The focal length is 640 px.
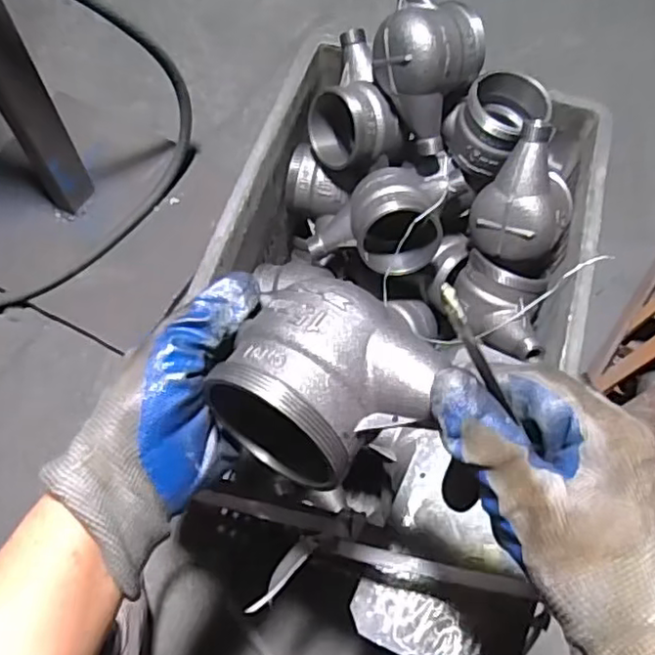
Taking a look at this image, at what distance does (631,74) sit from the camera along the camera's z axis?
1.020m

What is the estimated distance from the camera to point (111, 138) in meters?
0.895

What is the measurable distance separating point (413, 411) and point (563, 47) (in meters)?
0.956

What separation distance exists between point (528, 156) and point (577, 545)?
40.4 cm

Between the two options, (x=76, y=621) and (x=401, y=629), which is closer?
(x=76, y=621)

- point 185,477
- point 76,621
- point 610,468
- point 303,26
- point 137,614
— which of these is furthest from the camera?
point 303,26

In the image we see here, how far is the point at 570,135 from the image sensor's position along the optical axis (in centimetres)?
66.6

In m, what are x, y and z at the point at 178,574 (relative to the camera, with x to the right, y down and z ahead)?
(-0.164, 0.271, 0.708)

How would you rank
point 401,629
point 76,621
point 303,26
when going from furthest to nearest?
1. point 303,26
2. point 401,629
3. point 76,621

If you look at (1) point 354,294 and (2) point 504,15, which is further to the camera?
(2) point 504,15

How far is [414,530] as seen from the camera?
476 millimetres

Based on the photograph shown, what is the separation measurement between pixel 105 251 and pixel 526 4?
77.8 centimetres

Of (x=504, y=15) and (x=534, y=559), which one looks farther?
(x=504, y=15)

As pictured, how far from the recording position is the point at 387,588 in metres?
0.457

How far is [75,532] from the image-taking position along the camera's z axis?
0.924 feet

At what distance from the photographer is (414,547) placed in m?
0.474

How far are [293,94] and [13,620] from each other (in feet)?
1.683

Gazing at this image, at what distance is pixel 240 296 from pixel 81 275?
55.4 cm

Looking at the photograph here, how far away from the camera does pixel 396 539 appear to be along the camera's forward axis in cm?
47.3

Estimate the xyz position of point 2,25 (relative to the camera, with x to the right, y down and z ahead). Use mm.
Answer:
(-310, -288, 615)

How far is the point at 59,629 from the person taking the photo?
10.55 inches

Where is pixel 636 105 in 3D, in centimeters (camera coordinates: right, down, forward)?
(47.6, -34.2, 99.1)

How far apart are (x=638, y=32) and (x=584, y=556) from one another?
1.085 metres
